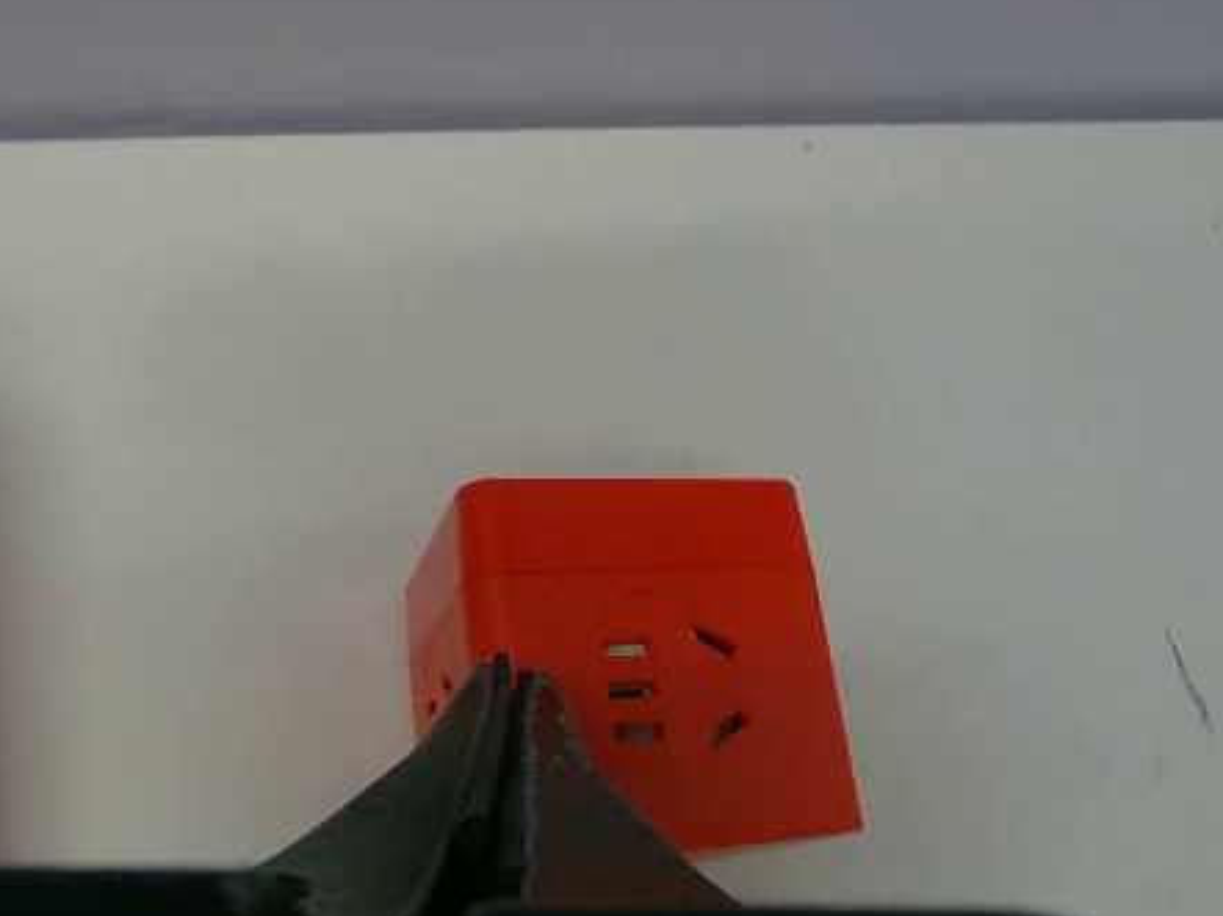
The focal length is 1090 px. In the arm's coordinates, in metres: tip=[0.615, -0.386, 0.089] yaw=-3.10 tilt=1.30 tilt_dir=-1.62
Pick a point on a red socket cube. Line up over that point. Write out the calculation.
Red socket cube: at (635, 684)
Spot straight below the gripper: (427, 780)
Error right in the image: about 0.019 m
Error up in the image: about 0.005 m
Image right, in the arm's axes = (cos(yaw), sin(yaw)) = (cos(-3.10), sin(-3.10)) = (-0.999, -0.042)
Image up, in the arm's axes = (-sin(yaw), cos(yaw)) = (0.042, -0.999)
Move = error right * image right + error up * image up = 0.019 * (-0.999, -0.042) + 0.005 * (0.042, -0.999) = (-0.019, -0.006) m
Target = tip + move = (0.615, -0.386) + (-0.019, -0.006) = (0.596, -0.392) m
Length of the move = sqrt((-0.019)^2 + (-0.006)^2) = 0.01992 m
Lined up to begin with (within 0.02 m)? 0.01992 < 0.02, so yes
